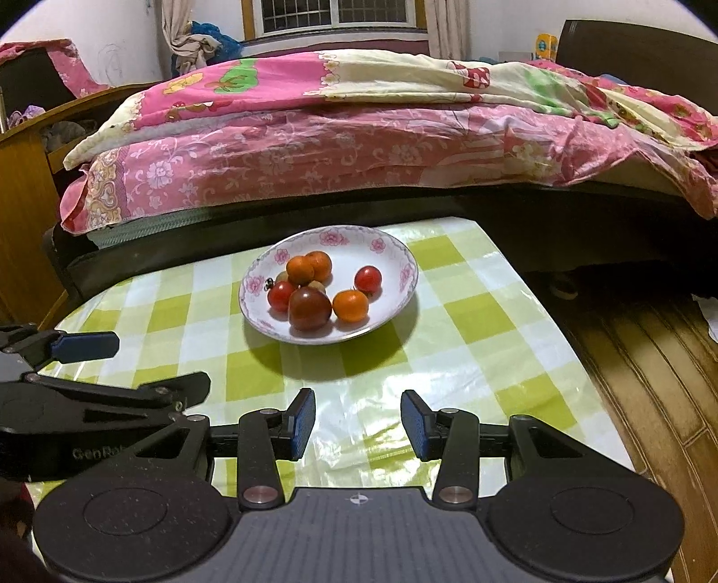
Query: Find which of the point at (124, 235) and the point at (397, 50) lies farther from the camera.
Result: The point at (397, 50)
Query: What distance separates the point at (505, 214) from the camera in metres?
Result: 0.448 meters
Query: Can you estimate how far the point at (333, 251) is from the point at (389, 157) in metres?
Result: 0.142 meters
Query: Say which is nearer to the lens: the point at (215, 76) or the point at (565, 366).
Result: The point at (565, 366)
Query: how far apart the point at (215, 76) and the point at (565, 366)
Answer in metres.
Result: 0.616 meters
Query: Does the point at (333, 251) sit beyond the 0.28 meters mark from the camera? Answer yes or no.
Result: Yes
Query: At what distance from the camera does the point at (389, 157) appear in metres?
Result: 0.387 meters
